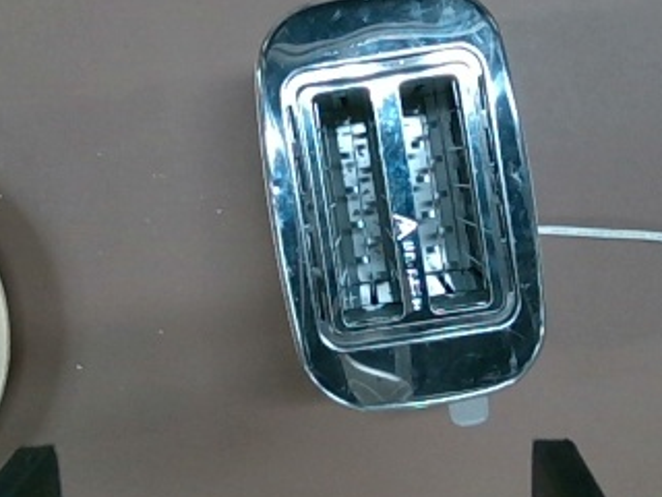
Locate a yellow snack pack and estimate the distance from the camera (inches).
I can't see the yellow snack pack here.
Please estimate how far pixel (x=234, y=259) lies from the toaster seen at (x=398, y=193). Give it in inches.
around 8.9 inches
